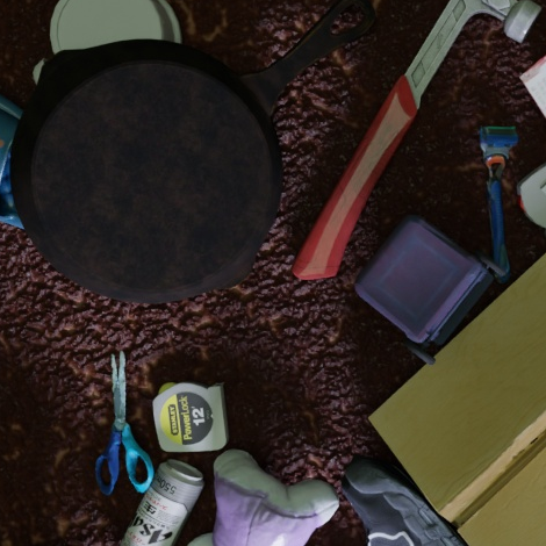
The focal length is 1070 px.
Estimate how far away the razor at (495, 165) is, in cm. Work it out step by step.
Edges: (500, 126), (500, 283)
Physical size across the line of sight: about 14.1 cm
Size in pixels = 283 - 126 = 157 px
Depth = focal length * physical size / size in pixels = 1070 * 14.1 / 157 = 96.1 cm
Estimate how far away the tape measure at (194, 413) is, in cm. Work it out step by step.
Edges: (153, 417), (225, 417)
Physical size across the line of sight: about 6.5 cm
Size in pixels = 225 - 153 = 72 px
Depth = focal length * physical size / size in pixels = 1070 * 6.5 / 72 = 96.6 cm
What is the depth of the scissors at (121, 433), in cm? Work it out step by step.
Edges: (114, 354), (113, 491)
Physical size across the line of sight: about 12.4 cm
Size in pixels = sqrt((114 - 113)^2 + (491 - 354)^2) = 137 px
Depth = focal length * physical size / size in pixels = 1070 * 12.4 / 137 = 96.8 cm
